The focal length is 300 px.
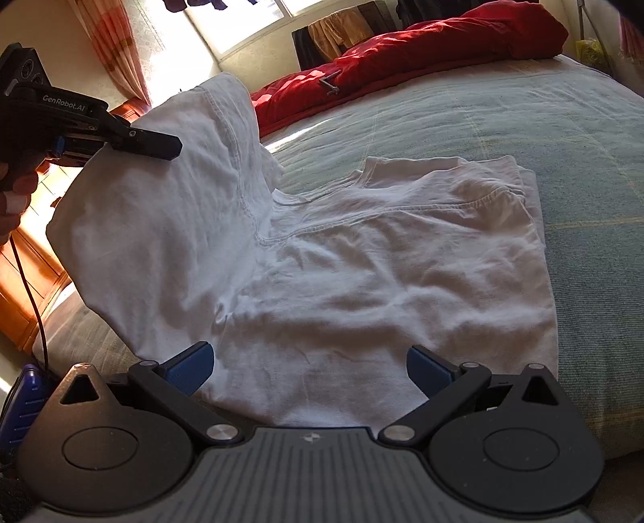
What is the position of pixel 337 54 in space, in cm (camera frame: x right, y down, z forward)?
(15.6, -136.3, 146.7)

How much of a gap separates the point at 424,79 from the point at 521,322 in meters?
0.717

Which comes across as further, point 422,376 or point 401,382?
point 401,382

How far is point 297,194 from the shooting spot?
38.9 centimetres

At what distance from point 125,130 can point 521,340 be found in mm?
266

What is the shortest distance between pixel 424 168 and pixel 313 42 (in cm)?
180.0

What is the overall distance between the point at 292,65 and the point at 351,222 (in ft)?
8.164

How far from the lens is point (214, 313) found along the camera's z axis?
0.262 metres

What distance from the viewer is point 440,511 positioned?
0.110ft

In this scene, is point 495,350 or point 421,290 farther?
point 421,290

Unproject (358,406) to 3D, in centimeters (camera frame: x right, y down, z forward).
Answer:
(2.6, 7.4, 15.9)

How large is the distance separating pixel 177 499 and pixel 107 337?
1.510ft

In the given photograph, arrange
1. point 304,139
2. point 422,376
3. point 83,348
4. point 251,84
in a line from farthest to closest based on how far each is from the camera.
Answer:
point 251,84 > point 304,139 > point 83,348 > point 422,376

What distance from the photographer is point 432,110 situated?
1.378ft

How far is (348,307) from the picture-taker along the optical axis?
0.208 meters

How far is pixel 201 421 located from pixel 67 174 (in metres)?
1.580

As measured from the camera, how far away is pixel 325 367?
187mm

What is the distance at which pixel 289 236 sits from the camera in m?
0.311

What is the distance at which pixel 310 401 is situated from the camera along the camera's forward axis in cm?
17.6

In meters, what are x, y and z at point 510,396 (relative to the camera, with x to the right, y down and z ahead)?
(0.054, 0.032, 0.063)

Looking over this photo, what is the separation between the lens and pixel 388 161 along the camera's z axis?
1.016 feet

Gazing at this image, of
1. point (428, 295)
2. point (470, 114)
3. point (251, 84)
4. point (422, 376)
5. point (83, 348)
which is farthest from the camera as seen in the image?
point (251, 84)

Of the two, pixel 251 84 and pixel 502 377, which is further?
pixel 251 84
